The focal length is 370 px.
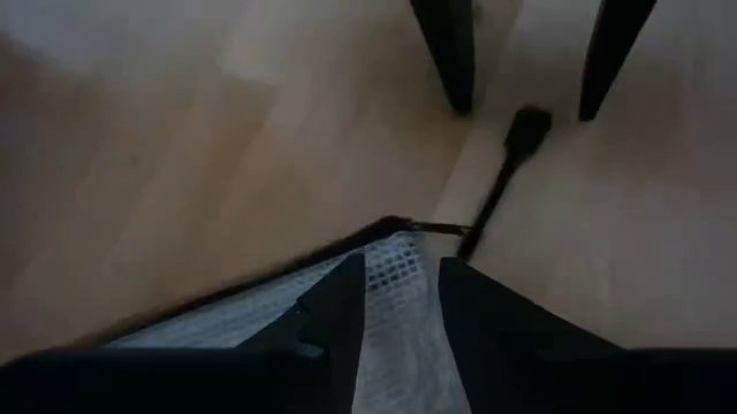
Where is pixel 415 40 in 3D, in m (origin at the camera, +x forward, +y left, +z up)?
(0.156, -0.018, 0.071)

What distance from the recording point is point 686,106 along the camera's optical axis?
0.398 feet

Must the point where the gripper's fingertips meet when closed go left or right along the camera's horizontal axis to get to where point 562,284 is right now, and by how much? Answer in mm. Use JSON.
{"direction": "right", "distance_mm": 49}

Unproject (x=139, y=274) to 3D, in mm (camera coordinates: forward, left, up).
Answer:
(157, 98, -27)

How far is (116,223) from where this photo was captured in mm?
168

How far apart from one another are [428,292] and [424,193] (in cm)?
3.5

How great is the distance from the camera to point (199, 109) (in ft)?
0.575

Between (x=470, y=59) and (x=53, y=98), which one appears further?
(x=53, y=98)

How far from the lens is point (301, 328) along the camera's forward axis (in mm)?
65

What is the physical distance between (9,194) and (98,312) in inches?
3.73

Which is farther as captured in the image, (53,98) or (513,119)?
(53,98)

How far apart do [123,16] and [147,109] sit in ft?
0.238

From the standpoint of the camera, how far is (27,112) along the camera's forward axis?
207mm

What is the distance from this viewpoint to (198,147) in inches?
6.63

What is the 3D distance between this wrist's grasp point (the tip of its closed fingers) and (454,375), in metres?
0.037

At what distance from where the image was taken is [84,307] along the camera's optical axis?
0.159 meters

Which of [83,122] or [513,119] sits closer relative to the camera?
[513,119]

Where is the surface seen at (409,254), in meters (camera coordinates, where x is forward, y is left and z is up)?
(0.129, -0.013, -0.015)

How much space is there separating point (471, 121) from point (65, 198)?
194 mm

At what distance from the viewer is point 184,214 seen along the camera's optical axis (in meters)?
0.160

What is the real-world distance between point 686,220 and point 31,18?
352mm

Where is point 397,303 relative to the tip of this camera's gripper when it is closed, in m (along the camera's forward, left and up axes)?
(0.015, 0.001, -0.012)

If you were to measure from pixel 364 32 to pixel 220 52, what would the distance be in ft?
0.243

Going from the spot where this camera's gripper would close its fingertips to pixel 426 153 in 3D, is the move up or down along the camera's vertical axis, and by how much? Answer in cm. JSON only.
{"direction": "up", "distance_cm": 4.0}

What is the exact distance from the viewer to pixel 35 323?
0.163m
